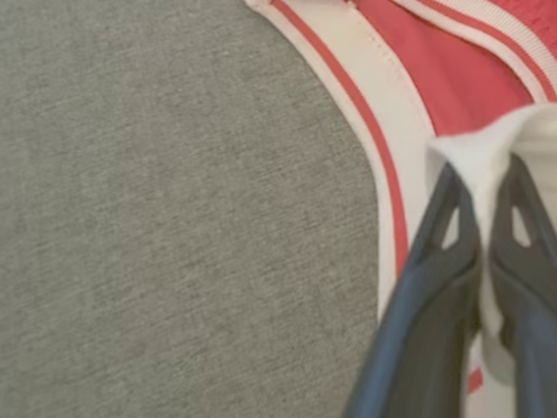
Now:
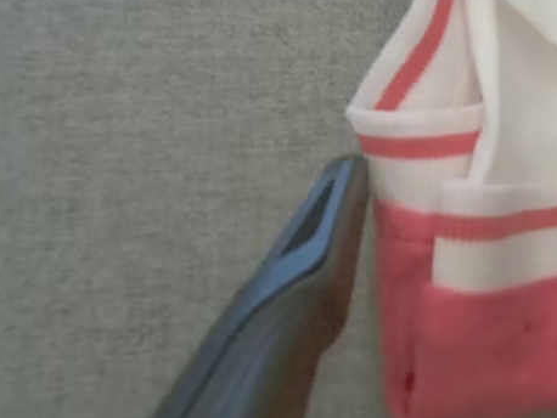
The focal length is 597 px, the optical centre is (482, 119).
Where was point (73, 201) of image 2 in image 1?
out of view
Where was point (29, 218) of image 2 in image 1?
out of view
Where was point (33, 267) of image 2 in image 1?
out of view
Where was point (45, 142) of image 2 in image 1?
out of view
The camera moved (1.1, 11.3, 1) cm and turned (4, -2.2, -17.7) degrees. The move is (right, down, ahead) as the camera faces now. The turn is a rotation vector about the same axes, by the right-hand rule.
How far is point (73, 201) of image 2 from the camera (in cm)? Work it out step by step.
In image 1: out of view, so can't triangulate
Estimated depth ≈ 10.8 cm
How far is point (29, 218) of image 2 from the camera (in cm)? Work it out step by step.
In image 1: out of view, so can't triangulate
Estimated depth ≈ 10.6 cm
